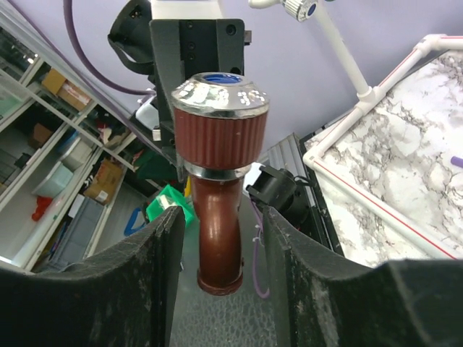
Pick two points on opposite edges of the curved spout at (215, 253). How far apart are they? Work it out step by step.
Actual size ≈ 4.6 cm
Endpoints: (215, 295), (217, 181)
Size in pixels = √((217 − 215)² + (295 − 181)²) = 114 px
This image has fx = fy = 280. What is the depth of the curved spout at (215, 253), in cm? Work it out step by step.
Distance from the camera = focal length × actual size / size in pixels = 280 × 4.6 / 114 = 11.3 cm
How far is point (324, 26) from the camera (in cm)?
53.9
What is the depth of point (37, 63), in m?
2.288
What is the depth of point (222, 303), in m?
0.619
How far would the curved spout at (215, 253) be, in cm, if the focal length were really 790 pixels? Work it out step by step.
Distance from the camera = focal length × actual size / size in pixels = 790 × 4.6 / 114 = 31.9 cm
